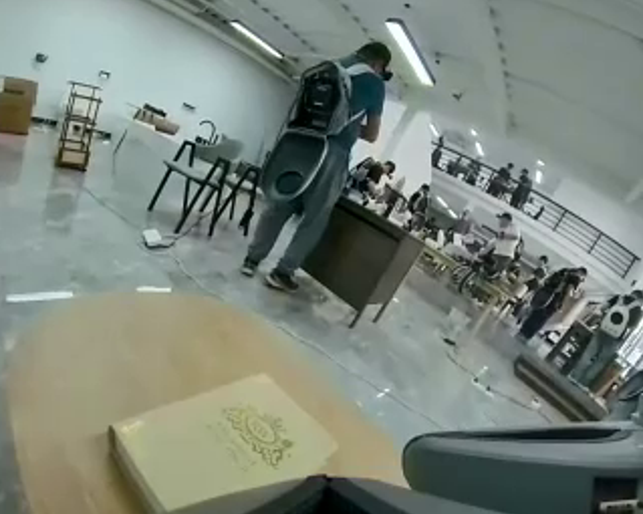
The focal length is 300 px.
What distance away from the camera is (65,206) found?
1.719m

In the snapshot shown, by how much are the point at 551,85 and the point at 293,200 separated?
2.985m

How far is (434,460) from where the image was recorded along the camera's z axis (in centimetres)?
9.0

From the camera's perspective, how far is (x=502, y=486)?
0.066 m

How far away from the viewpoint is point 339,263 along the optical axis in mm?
2093

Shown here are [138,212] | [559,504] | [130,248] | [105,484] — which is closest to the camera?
[559,504]

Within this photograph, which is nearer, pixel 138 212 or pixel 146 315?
pixel 146 315

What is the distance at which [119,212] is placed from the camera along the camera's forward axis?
2029mm

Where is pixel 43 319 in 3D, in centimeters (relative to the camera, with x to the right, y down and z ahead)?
(-39.4, 6.7, 33.8)

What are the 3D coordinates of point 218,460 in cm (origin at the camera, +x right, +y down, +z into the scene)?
(-10.2, 19.0, 23.9)

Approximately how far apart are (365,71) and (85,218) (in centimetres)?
190.6

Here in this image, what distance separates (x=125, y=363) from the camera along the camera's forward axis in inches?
13.64

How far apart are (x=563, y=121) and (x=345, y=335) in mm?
3581

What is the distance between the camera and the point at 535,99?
3.020 metres

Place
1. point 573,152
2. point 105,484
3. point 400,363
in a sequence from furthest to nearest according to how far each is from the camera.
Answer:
point 573,152, point 400,363, point 105,484

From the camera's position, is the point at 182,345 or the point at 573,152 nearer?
the point at 182,345

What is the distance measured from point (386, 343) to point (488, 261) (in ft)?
6.048

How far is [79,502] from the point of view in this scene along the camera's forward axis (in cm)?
16.9

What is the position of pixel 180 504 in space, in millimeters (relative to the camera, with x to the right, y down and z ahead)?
(-120, 197, 183)

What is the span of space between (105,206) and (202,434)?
7.686 feet

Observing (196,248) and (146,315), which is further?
(196,248)

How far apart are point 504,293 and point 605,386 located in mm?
2240

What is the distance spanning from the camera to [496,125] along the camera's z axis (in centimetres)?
395.3
